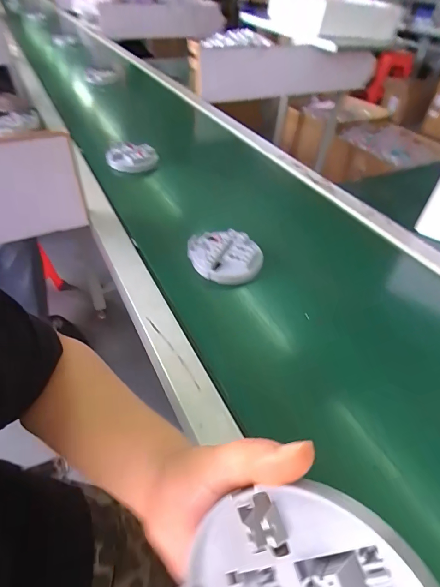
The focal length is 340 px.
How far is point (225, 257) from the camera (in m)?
0.494
